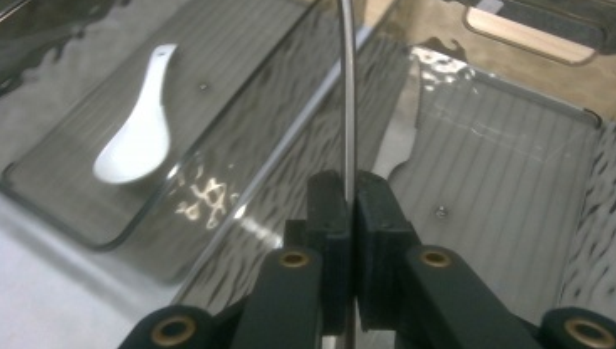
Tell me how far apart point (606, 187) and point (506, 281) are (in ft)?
0.262

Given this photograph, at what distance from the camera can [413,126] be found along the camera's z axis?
252 millimetres

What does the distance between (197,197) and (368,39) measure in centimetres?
12.1

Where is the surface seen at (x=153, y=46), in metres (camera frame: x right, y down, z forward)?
(-0.125, -0.104, 0.296)

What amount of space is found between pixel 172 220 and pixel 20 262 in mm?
122

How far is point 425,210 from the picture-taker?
0.735 ft

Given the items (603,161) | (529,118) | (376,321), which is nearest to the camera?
(376,321)

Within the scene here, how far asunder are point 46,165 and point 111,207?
61mm

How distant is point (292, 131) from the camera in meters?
0.253

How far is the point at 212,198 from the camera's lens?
0.636ft

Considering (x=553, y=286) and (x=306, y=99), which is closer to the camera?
(x=553, y=286)

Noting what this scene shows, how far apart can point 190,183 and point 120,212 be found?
0.292ft

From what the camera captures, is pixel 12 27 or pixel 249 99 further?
pixel 12 27

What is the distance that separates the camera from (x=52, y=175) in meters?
0.242

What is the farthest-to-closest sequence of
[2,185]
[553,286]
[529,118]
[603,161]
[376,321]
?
[529,118], [603,161], [553,286], [2,185], [376,321]

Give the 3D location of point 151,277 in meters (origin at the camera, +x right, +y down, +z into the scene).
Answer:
(-0.090, 0.060, 0.211)

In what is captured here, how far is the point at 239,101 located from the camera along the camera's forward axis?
176mm

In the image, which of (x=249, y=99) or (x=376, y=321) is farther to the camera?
(x=249, y=99)

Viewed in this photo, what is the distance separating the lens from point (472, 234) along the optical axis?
0.711 ft

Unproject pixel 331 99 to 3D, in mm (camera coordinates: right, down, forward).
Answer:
(12, -37, 181)

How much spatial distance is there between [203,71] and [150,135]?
75 millimetres

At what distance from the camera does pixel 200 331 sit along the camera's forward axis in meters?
0.054

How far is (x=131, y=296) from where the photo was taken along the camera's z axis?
0.206 meters
